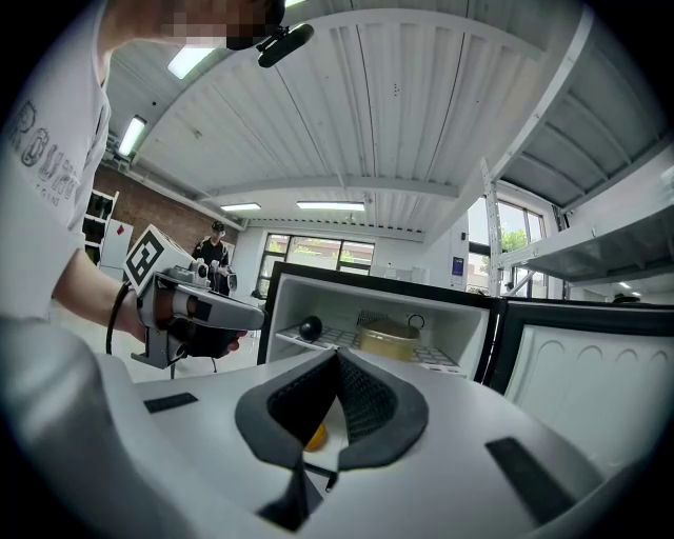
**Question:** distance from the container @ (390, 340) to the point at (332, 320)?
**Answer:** around 0.24 meters

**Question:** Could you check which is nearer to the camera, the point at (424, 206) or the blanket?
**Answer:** not in view

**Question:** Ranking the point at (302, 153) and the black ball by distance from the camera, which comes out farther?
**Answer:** the point at (302, 153)

